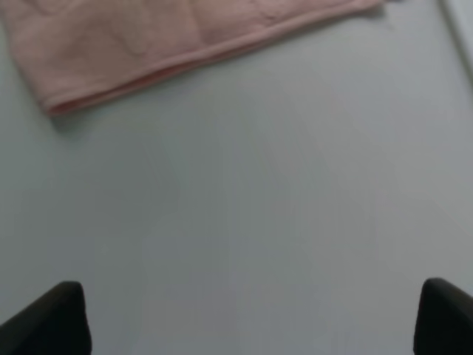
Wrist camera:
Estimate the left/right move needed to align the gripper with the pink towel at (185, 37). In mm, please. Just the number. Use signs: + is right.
-29
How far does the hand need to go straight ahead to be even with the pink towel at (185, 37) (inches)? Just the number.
7.3
